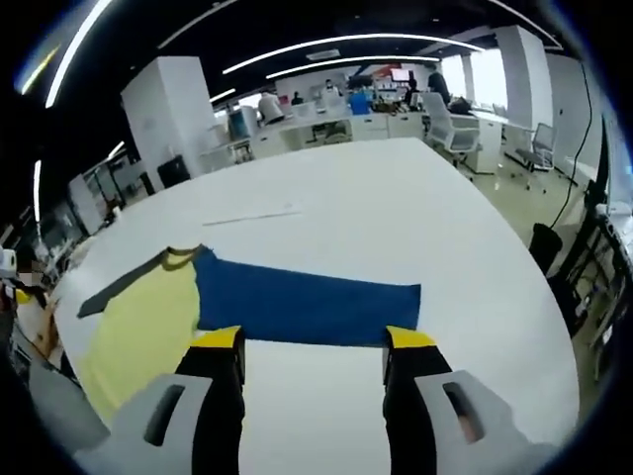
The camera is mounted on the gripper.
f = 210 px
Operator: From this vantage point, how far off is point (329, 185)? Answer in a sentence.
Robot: Seen from the camera, point (329, 185) lies at a depth of 55.4 cm.
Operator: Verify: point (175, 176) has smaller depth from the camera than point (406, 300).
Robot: nope
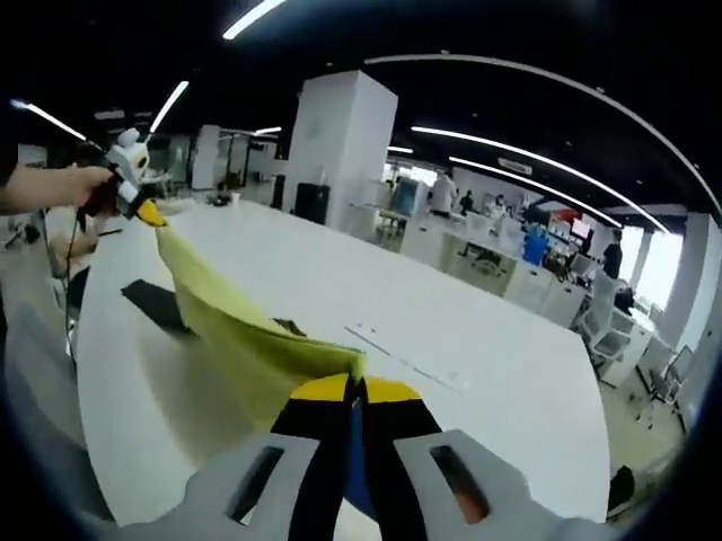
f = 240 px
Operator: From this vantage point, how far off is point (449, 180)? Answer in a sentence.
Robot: Seen from the camera, point (449, 180) lies at a depth of 387.7 cm.
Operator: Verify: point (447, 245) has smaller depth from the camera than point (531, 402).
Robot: nope
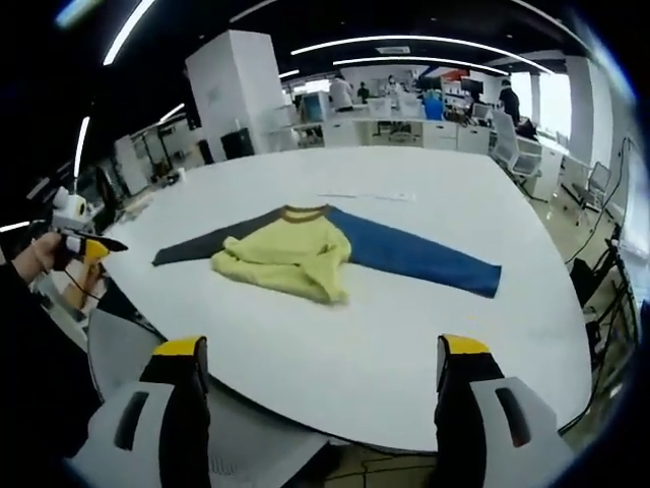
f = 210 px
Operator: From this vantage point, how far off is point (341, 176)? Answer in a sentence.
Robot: Seen from the camera, point (341, 176) lies at a depth of 76.6 cm.
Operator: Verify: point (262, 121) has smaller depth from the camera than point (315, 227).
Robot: nope
